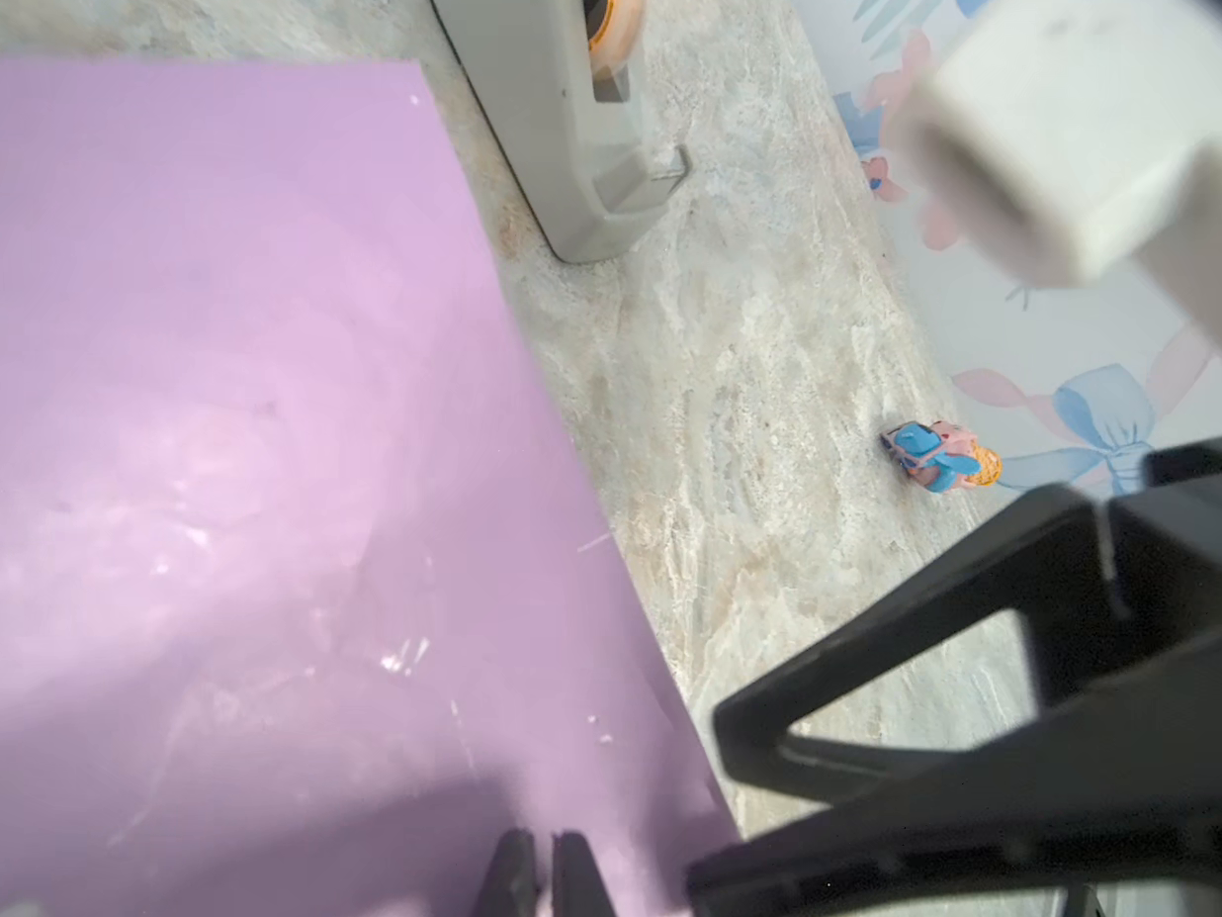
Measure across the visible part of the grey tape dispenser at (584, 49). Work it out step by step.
Actual span ≈ 6.4 cm
Endpoints: (477, 100), (645, 21)
Span in the image = sqrt((645 - 477)^2 + (100 - 21)^2) = 186 px
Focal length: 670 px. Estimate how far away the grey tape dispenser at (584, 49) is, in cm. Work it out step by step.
Distance from the camera = focal length * actual span / span in the image = 670 * 6.4 / 186 = 23.1 cm
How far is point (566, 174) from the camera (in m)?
0.237
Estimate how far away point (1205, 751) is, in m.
0.066
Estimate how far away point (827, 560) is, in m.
0.327
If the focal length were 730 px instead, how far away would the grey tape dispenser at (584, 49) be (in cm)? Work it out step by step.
Distance from the camera = focal length * actual span / span in the image = 730 * 6.4 / 186 = 25.1 cm
